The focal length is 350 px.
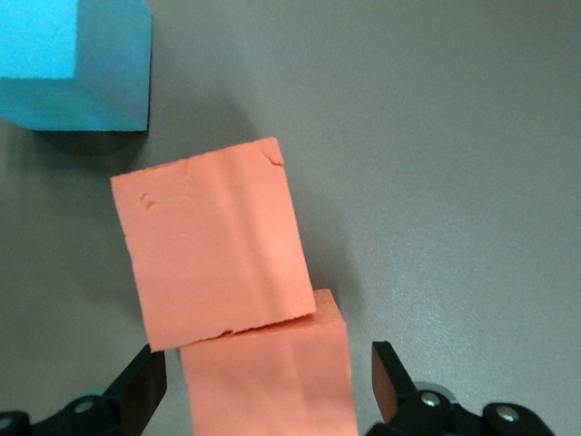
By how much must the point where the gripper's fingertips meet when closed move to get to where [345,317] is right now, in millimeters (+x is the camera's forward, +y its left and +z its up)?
(14, -38, 10)

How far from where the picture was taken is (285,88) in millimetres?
176

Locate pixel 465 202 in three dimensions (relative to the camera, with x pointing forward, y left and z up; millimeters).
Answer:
(177, -87, 9)

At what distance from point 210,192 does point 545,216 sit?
16.7 centimetres

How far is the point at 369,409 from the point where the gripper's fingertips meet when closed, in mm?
64

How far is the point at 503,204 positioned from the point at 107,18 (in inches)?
7.73

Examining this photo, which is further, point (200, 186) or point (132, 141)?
point (132, 141)

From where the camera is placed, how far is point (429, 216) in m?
0.18

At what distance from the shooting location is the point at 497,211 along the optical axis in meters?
0.18

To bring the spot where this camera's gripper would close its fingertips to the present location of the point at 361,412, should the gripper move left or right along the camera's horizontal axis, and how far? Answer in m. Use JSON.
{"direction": "right", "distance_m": 0.046}

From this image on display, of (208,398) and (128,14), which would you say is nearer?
(208,398)

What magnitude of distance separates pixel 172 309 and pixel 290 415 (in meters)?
0.05

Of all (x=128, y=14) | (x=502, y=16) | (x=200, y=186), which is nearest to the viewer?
(x=200, y=186)

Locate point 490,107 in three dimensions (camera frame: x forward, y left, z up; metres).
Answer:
(0.176, -0.100, 0.057)

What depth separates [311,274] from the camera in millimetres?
178

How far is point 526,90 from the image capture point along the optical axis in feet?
0.58

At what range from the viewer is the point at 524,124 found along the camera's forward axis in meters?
0.18

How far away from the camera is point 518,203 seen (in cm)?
17.7

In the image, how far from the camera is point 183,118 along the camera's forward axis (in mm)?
176

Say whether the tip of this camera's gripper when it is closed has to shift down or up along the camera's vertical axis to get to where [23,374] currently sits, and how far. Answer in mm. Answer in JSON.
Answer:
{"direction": "down", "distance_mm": 19}

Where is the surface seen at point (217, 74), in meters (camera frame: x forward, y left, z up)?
(0.176, 0.038, 0.073)

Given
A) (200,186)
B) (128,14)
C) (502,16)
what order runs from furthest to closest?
1. (502,16)
2. (128,14)
3. (200,186)

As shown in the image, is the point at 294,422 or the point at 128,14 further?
the point at 128,14

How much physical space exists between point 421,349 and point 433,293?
0.095 ft

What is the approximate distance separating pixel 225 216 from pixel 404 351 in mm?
121

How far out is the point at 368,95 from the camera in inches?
6.93

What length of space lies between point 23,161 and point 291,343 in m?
0.16
